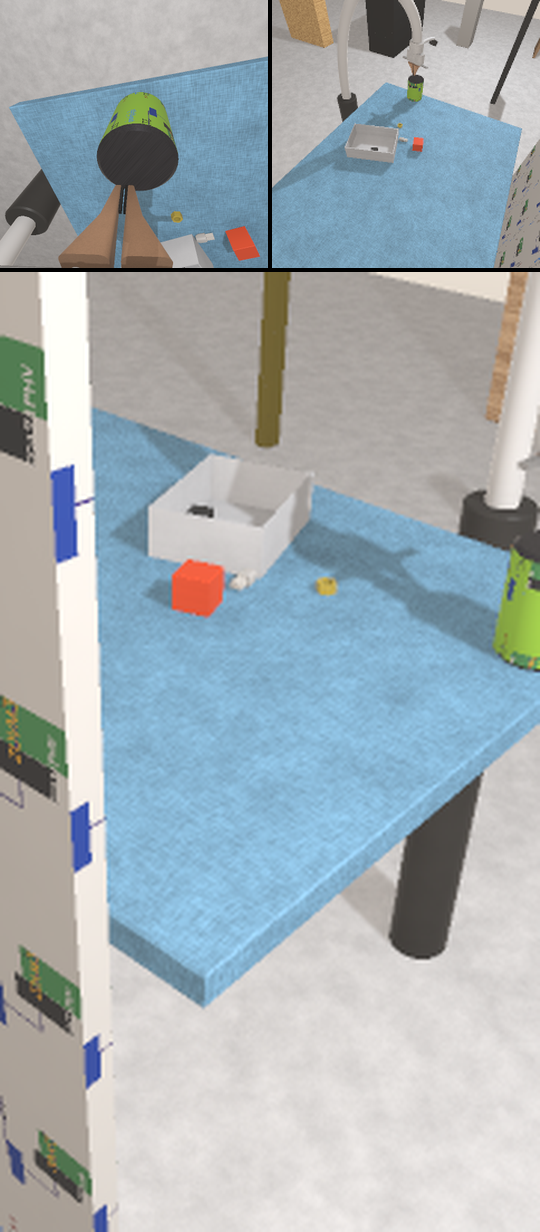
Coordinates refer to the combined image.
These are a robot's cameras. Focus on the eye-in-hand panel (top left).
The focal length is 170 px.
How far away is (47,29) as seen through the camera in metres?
0.817

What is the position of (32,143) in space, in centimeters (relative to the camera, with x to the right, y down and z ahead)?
(-16.9, 1.7, 28.6)

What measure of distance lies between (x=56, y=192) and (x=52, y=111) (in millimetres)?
168

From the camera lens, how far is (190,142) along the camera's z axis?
0.265m

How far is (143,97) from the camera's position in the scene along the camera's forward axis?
0.209m

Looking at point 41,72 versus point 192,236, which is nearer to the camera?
point 192,236

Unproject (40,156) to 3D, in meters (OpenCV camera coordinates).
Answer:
(-0.162, 0.039, 0.297)

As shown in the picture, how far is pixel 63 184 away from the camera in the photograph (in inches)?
12.78

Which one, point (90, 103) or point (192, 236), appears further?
point (192, 236)

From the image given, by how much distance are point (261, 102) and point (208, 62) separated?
2.327 feet

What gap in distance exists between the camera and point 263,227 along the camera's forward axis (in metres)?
0.343

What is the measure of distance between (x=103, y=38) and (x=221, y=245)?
0.890 meters

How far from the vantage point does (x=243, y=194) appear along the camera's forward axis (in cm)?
30.7

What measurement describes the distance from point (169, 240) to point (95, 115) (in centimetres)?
32.0

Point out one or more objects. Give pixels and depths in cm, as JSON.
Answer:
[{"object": "block", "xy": [242, 243], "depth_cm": 32.3}, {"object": "nut", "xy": [176, 216], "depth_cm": 33.0}, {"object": "plug", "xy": [204, 237], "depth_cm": 35.2}, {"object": "can", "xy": [138, 143], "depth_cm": 14.4}]

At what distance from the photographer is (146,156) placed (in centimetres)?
14.9

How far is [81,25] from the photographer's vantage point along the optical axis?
804 mm
